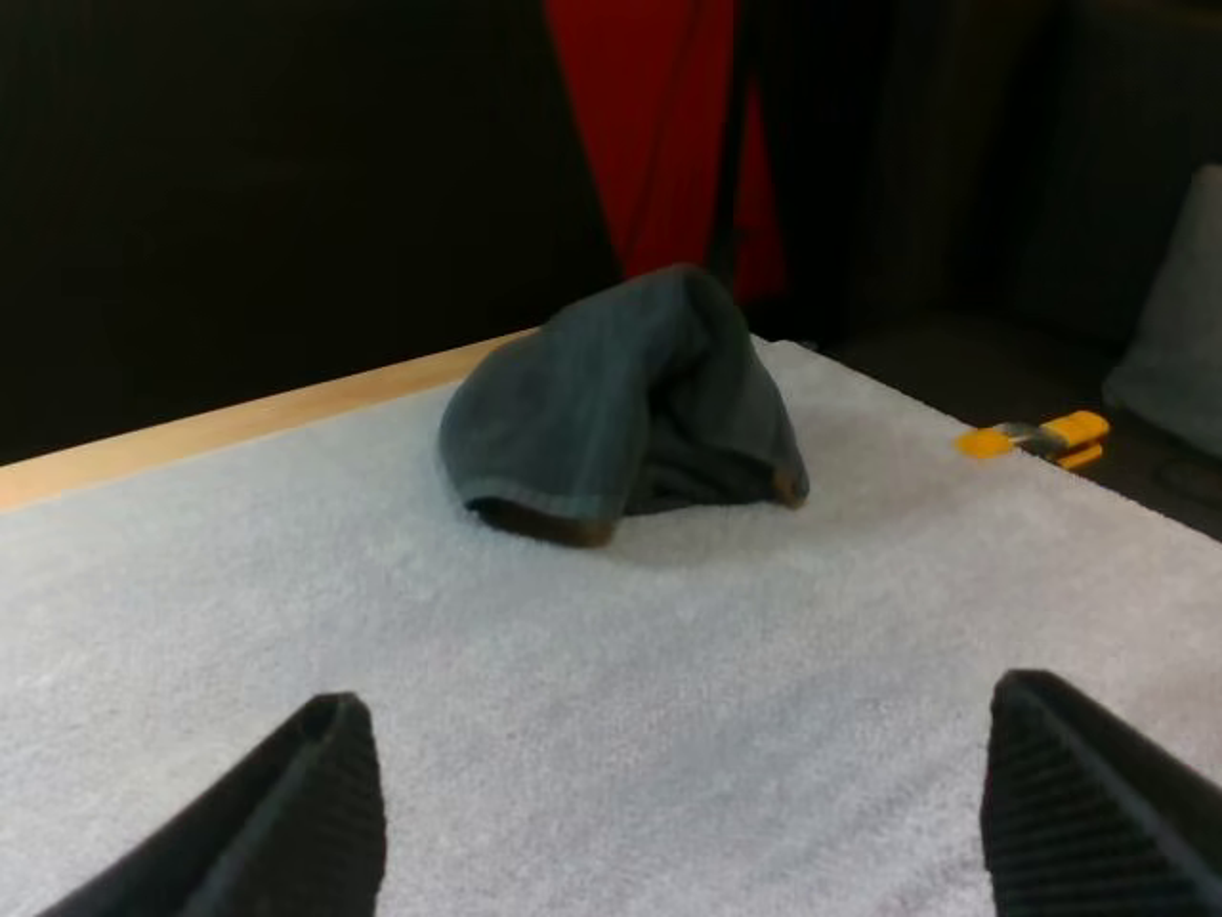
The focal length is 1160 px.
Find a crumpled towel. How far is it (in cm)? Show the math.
Pixel: (623, 409)
Edge pixels: (445, 475), (769, 375)
Size in pixels = √((769 − 445)² + (475 − 375)²) = 339 px
True size ≈ 21.0 cm
Depth = focal length × true size ÷ size in pixels = 1160 × 21.0 ÷ 339 = 71.9 cm
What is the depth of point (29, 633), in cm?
57.3
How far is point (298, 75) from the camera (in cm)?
111.5
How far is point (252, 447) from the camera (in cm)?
74.5
